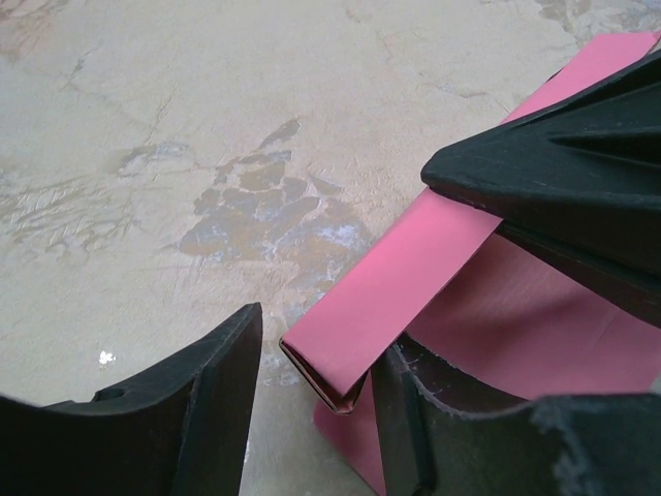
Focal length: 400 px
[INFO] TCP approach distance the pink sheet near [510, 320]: 2.2 centimetres
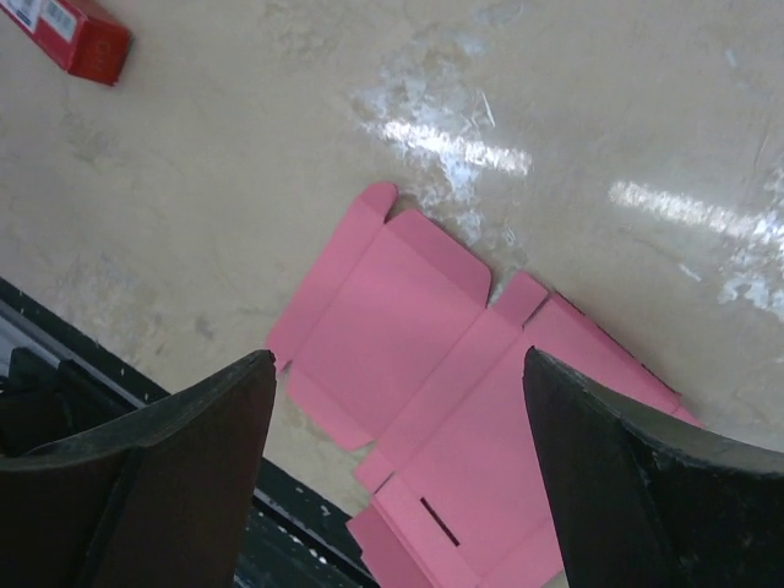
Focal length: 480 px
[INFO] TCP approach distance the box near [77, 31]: 31.5 centimetres
